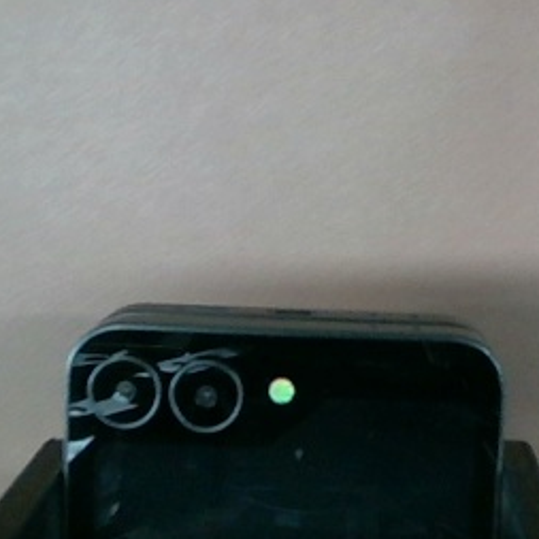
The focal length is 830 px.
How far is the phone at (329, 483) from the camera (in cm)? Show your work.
Actual size ≈ 7.0 cm
Edges: (67, 483), (497, 483)
Size in the image = 497 - 67 = 430 px
Depth = focal length · actual size / size in the image = 830 · 7.0 / 430 = 13.5 cm
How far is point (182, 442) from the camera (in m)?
0.132
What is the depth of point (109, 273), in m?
0.194
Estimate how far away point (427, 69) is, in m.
0.197
